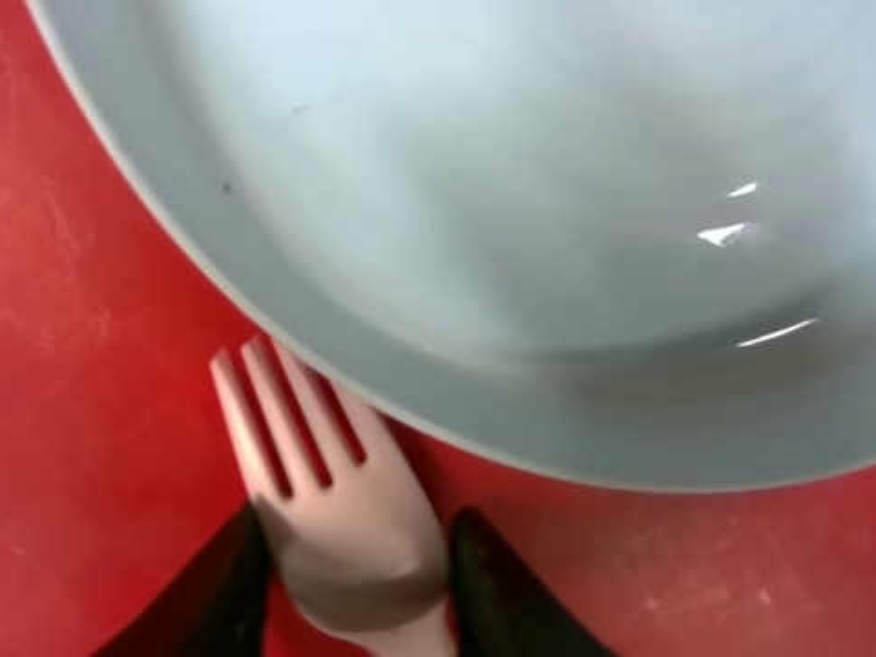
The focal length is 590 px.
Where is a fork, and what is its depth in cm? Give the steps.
Pixel: (351, 530)
Opposite edges: (265, 531), (411, 474)
Apparent size = √((411 - 265)² + (531 - 474)²) = 157 px
Real size ≈ 2.3 cm
Depth = focal length × real size / apparent size = 590 × 2.3 / 157 = 8.6 cm
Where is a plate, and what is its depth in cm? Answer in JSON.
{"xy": [566, 212], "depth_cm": 9.6}
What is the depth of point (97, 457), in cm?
9.3
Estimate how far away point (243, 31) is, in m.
0.086
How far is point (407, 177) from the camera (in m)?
0.092
